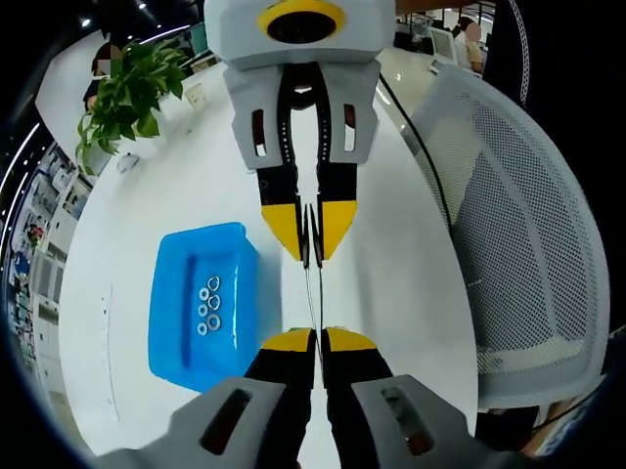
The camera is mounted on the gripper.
### What's the range from the camera to point 254,302? [meters] No need to be exact. Reply in plain English.
The depth is 0.20 meters.

### Quick one: point 183,143 nearer the lens than point 219,83?
yep

### Point 177,346 or point 426,121, which one's closer? Reply in plain English.
Point 177,346, it seems.

### Depth estimate for point 469,235, please. [meters] No need to be exact. Reply in plain English.
Somewhere near 0.23 meters.

### Estimate the camera's range to point 273,269. [meters] No need to be exact. Reply in plain English.
The camera is 0.22 meters from point 273,269.

### What is the direct line distance between point 426,121 and point 273,269? [meters] No need to be exact. Reply in plain English.
Estimated: 0.32 meters.

